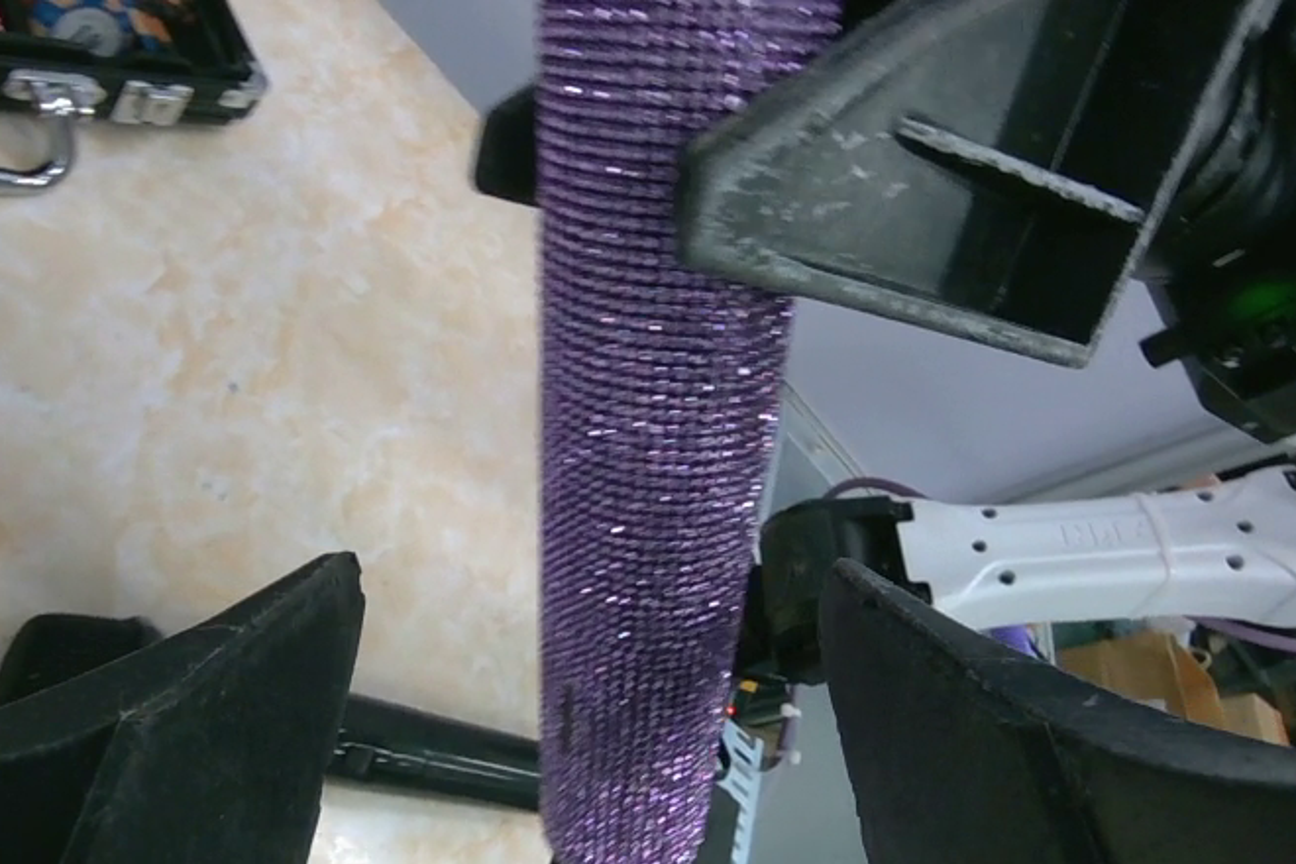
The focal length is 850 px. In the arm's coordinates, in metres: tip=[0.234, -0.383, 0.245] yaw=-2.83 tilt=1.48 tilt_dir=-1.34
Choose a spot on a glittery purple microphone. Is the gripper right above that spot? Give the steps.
Glittery purple microphone: pixel (662, 338)
Spot straight below the gripper: (581, 581)
Error right in the image ≈ -0.022 m, after correcting for the viewing angle (in raw pixels, the point is right of the landing spot)
Error up in the image ≈ 0.016 m
Image right, in the arm's axes = (cos(yaw), sin(yaw)) = (cos(-2.83), sin(-2.83)) = (-0.952, -0.307)
Image up, in the arm's axes = (-sin(yaw), cos(yaw)) = (0.307, -0.952)
Move = error right × image right + error up × image up = -0.022 × (-0.952, -0.307) + 0.016 × (0.307, -0.952) = (0.026, -0.008) m
Target = tip + move = (0.234, -0.383) + (0.026, -0.008) = (0.260, -0.391) m
Length of the move = √(0.026² + (-0.008)²) = 0.027 m
Lined up (within 0.02 m)? 0.027 ≥ 0.02, so no
